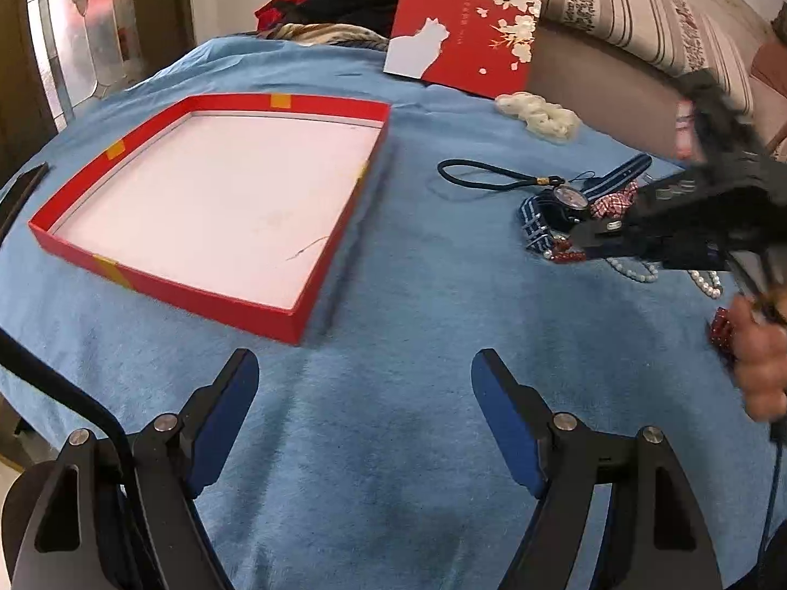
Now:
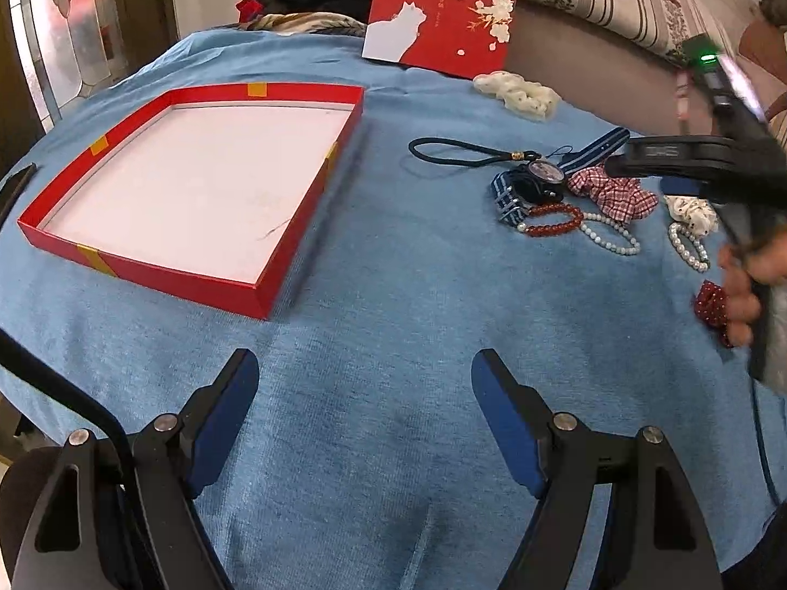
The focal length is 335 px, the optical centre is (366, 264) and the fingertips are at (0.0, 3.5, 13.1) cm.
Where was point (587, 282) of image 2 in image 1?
[608, 309]
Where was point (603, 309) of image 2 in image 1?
[622, 337]
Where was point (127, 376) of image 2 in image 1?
[146, 399]
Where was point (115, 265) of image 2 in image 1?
[134, 279]
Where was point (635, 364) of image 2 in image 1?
[653, 391]
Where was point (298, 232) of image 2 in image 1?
[330, 254]
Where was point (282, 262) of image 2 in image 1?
[315, 286]
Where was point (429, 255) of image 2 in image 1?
[457, 279]
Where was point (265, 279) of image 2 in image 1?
[301, 305]
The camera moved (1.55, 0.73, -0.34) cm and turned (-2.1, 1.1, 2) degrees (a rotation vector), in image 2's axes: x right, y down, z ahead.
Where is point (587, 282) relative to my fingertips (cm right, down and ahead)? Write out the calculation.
In image 1: (608, 309)
Lens distortion: too large to triangulate
Depth ≈ 20.1 cm
Right of the camera ≈ 15.7 cm
Down from the camera ≈ 1.3 cm
Offset = (right, down, depth) − fingertips = (15.7, 1.3, 20.1) − (0.0, 3.5, 13.1) = (15.7, -2.2, 7.0) cm
Would the fingertips close on that exact spot? no
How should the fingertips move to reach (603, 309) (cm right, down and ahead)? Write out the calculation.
In image 1: (622, 337)
Lens distortion: too large to triangulate
Depth ≈ 18.5 cm
Right of the camera ≈ 16.2 cm
Down from the camera ≈ 3.1 cm
Offset = (right, down, depth) − fingertips = (16.2, 3.1, 18.5) − (0.0, 3.5, 13.1) = (16.2, -0.4, 5.4) cm
Would the fingertips close on that exact spot? no
